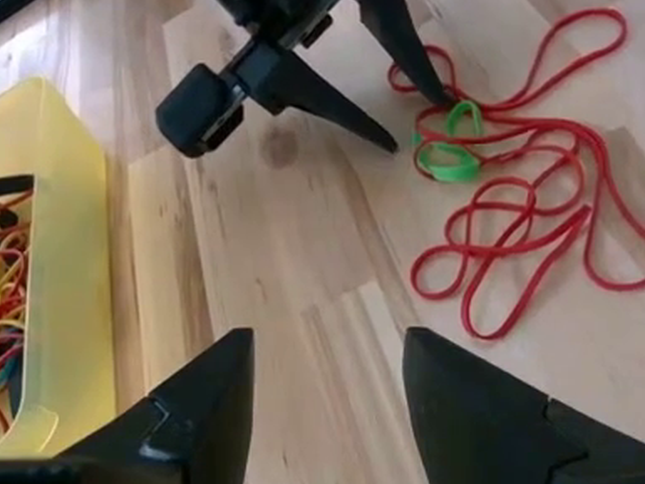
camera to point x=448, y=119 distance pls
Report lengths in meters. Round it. approx. 0.27 m
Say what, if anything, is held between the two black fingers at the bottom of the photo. Nothing
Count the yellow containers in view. One
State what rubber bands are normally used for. Holding items together
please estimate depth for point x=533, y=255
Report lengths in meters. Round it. approx. 0.22 m
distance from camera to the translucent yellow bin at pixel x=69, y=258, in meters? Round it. approx. 0.28 m
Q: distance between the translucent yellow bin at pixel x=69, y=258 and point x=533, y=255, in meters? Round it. approx. 0.23 m
